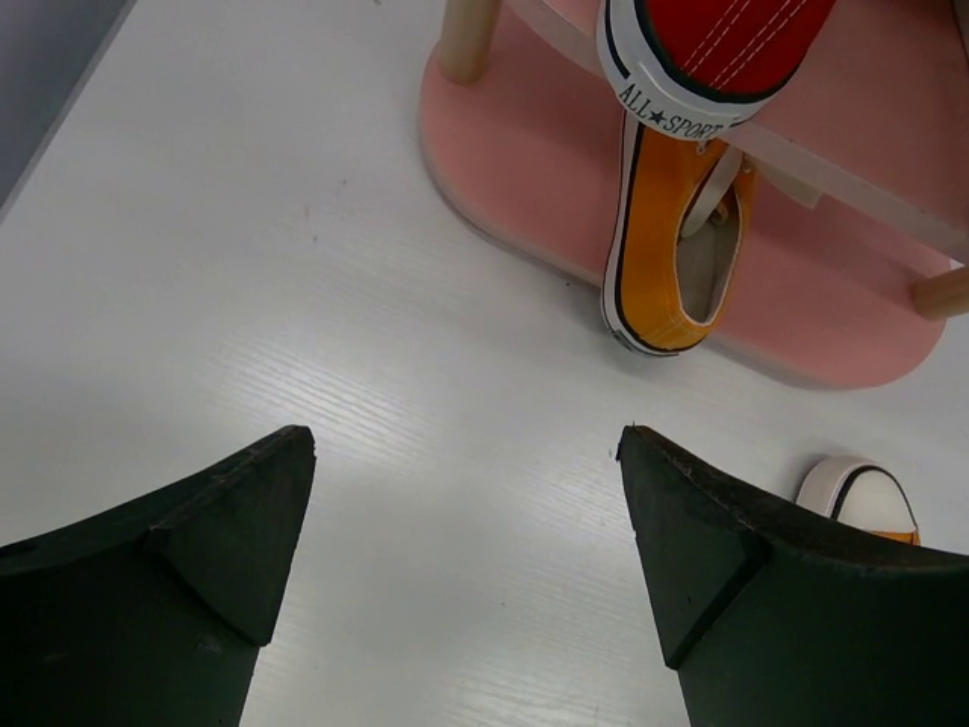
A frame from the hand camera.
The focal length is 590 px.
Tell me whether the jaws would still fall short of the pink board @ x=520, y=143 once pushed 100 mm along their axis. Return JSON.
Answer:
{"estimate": true}
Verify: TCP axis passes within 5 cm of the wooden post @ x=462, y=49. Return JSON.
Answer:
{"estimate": true}
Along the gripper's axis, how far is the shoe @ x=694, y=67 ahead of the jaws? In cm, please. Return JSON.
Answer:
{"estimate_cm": 9.4}
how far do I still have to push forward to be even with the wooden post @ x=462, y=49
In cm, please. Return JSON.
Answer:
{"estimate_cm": 27.7}
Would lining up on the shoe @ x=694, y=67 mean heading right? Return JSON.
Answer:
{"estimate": true}
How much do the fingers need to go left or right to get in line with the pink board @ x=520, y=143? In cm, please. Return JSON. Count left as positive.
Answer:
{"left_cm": -2.6}
